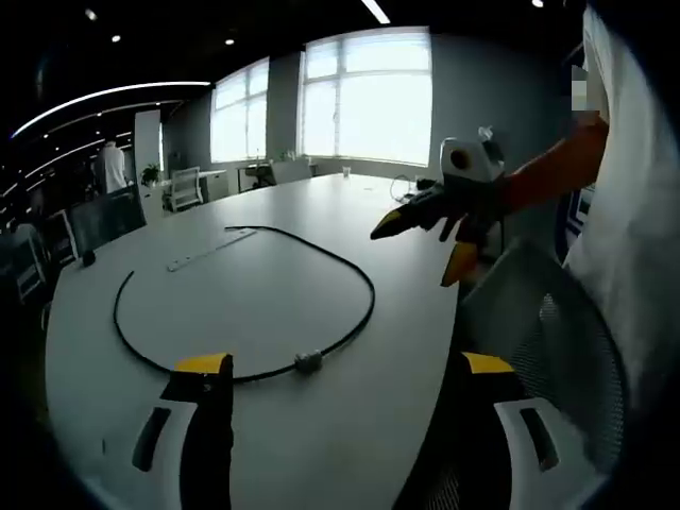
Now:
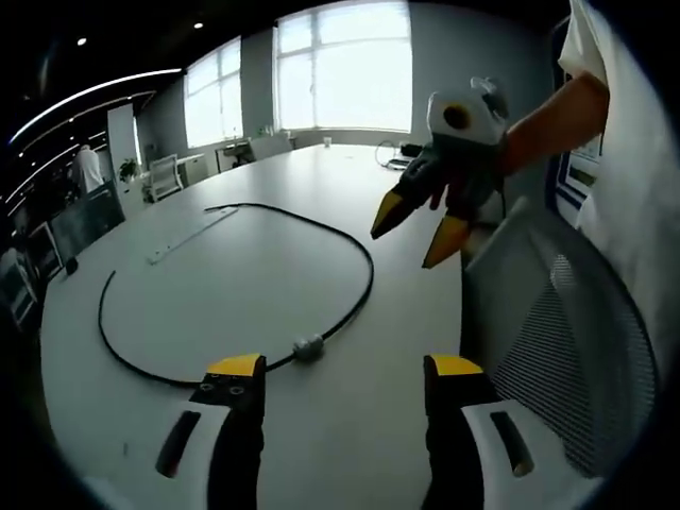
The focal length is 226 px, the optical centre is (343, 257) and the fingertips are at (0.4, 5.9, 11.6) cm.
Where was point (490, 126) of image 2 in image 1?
[487, 168]
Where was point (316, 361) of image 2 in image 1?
[314, 373]
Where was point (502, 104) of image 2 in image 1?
[498, 149]
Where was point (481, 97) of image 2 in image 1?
[482, 143]
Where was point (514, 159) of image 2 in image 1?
[515, 200]
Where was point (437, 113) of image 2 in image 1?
[446, 155]
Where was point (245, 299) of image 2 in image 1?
[255, 313]
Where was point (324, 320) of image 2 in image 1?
[325, 339]
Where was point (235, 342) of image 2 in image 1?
[236, 346]
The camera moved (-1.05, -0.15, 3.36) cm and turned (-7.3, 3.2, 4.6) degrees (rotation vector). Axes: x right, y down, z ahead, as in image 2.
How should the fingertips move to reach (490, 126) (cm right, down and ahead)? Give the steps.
Same point in image 1: (487, 168)
Lens distortion: too large to triangulate
Depth by eye ≈ 14.2 cm
Right of the camera ≈ 12.9 cm
Down from the camera ≈ -11.5 cm
Offset = (right, down, depth) − fingertips = (12.9, -11.5, 14.2) − (0.4, 5.9, 11.6) = (12.5, -17.4, 2.6) cm
Between the fingers? no
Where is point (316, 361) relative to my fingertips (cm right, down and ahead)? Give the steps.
Same point in image 1: (314, 373)
Lens distortion: too large to triangulate
Depth by eye ≈ 22.0 cm
Right of the camera ≈ -2.9 cm
Down from the camera ≈ 11.0 cm
Offset = (right, down, depth) − fingertips = (-2.9, 11.0, 22.0) − (0.4, 5.9, 11.6) = (-3.3, 5.1, 10.4) cm
Between the fingers? no
